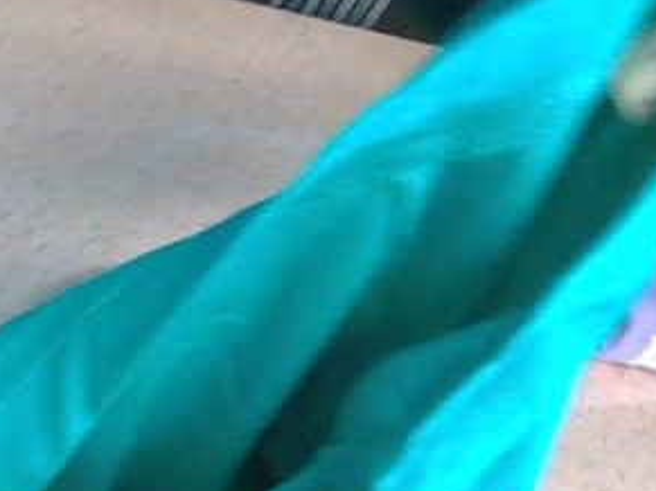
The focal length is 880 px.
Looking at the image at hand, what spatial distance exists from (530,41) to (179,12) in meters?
0.54

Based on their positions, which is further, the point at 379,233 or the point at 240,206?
the point at 240,206

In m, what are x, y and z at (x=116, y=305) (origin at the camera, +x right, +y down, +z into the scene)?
(-0.040, 0.011, 0.162)

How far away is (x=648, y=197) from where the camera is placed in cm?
15.8

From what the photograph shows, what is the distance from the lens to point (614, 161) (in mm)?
165

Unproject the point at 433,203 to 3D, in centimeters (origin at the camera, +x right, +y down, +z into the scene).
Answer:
(1.9, -0.7, 16.8)

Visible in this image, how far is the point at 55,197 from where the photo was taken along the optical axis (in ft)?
1.44

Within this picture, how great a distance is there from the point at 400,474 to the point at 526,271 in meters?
0.04

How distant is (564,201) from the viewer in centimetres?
16.7

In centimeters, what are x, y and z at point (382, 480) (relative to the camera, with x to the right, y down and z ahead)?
(1.0, 4.5, 16.6)

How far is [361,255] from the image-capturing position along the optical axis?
0.17 meters

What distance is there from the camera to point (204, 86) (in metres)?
0.60

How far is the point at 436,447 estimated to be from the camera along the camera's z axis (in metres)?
0.17

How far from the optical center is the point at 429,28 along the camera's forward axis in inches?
34.55

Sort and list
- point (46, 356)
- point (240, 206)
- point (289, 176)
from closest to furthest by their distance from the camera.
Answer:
point (46, 356), point (240, 206), point (289, 176)

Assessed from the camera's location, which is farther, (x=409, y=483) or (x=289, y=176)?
(x=289, y=176)

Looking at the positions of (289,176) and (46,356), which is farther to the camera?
(289,176)

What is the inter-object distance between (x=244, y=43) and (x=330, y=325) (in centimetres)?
52.5

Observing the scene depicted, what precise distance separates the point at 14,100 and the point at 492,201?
0.37 m

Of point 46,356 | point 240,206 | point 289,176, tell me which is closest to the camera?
point 46,356

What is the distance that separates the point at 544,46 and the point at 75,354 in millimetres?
97

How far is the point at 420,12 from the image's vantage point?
0.85 meters

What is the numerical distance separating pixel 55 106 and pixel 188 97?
10.7 centimetres
